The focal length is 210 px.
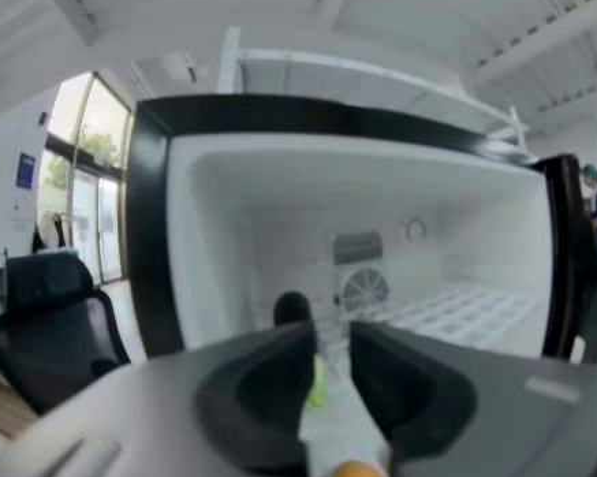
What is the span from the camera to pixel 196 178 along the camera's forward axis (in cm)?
9.0

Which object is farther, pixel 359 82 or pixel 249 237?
pixel 359 82

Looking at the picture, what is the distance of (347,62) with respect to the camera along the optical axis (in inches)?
25.64

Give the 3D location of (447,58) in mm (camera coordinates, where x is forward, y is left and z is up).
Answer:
(1325, -1483, 1873)

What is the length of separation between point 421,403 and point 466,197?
298mm

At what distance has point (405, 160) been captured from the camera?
108mm

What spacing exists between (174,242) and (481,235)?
1.251 ft

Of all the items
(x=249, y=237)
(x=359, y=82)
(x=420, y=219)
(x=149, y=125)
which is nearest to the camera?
(x=149, y=125)

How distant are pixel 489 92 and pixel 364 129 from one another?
10.719 feet

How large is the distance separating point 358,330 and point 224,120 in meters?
0.118

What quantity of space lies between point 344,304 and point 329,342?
0.358 feet

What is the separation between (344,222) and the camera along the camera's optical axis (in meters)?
0.316

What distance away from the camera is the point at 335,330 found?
0.235 meters

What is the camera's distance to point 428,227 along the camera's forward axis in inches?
13.52

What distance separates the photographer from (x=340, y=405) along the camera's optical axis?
0.113 m

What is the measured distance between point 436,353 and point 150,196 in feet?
0.412

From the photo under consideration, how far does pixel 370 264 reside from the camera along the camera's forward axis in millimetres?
323

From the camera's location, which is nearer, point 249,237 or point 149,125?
point 149,125

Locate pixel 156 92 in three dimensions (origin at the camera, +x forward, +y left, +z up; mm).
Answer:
(3266, 3000, 2856)

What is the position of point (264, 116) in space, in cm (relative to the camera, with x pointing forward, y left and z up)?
(8.7, 1.7, 5.6)

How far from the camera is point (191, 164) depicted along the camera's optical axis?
8.4 centimetres

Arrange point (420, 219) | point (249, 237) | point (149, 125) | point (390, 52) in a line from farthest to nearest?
1. point (390, 52)
2. point (420, 219)
3. point (249, 237)
4. point (149, 125)

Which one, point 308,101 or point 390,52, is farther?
point 390,52
